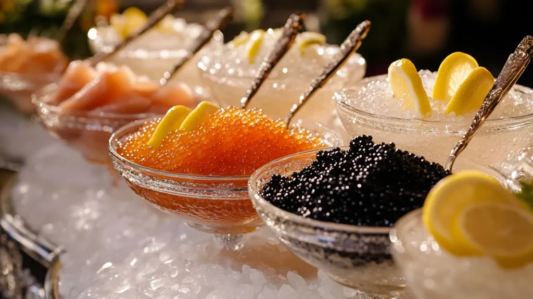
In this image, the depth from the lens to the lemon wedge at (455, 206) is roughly 0.447 m.
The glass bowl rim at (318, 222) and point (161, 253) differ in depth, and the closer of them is the glass bowl rim at (318, 222).
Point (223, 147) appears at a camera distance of 0.631 m.
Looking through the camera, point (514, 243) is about 0.428 m away.
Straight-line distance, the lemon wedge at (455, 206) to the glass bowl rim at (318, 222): 0.088 m.
